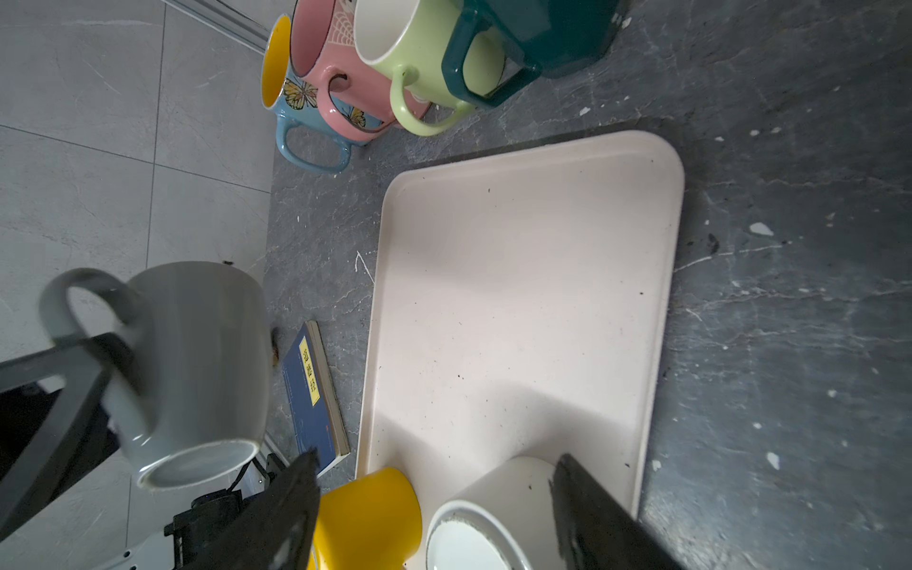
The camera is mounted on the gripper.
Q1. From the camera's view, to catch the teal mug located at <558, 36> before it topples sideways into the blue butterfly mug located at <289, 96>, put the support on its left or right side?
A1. left

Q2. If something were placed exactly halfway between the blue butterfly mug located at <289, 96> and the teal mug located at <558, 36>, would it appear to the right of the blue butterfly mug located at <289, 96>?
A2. yes

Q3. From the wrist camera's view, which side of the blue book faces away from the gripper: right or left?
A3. left

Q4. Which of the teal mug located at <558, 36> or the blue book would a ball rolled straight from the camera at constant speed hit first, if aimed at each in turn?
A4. the teal mug

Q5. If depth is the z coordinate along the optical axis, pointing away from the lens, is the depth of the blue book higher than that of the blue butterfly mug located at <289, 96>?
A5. yes

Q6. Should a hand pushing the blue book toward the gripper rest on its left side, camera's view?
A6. yes

